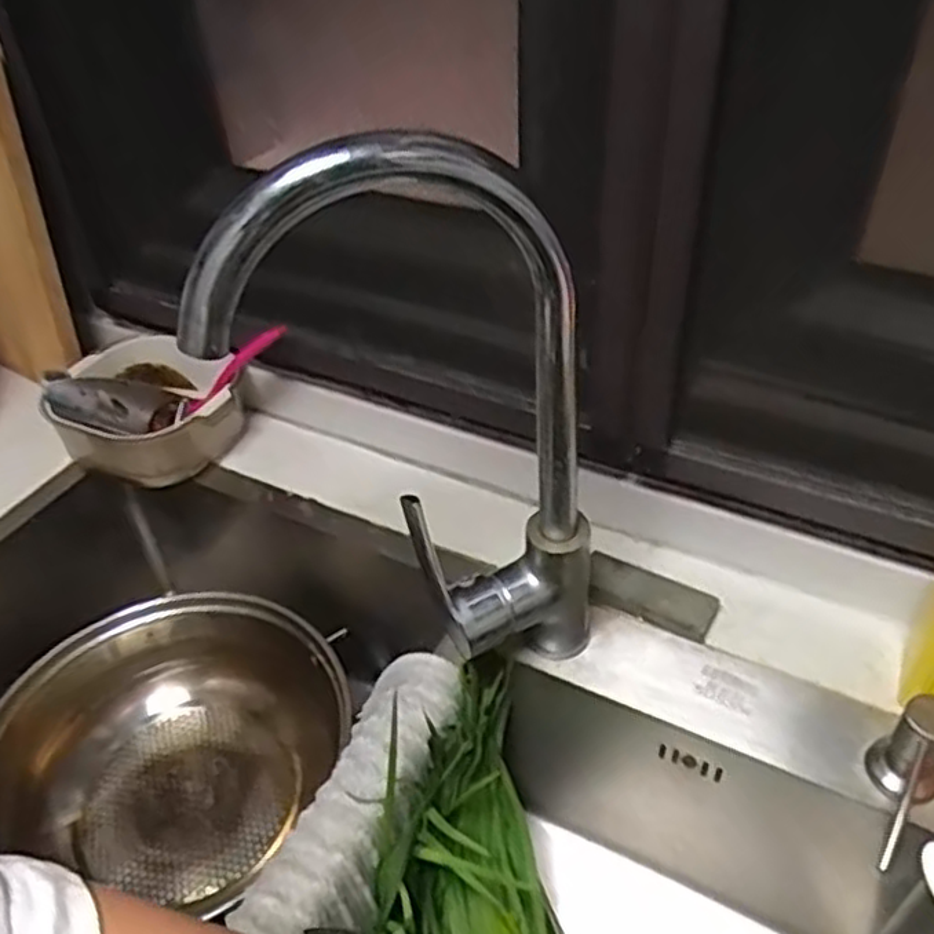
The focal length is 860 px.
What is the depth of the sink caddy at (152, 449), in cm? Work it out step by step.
Opposite edges: (41, 410), (246, 412)
Physical size ~ 18.7 cm
Size in the image = sqrt((246 - 41)**2 + (412 - 410)**2) = 205 px
Distance from the camera = focal length * physical size / size in the image = 860 * 18.7 / 205 = 78.4 cm
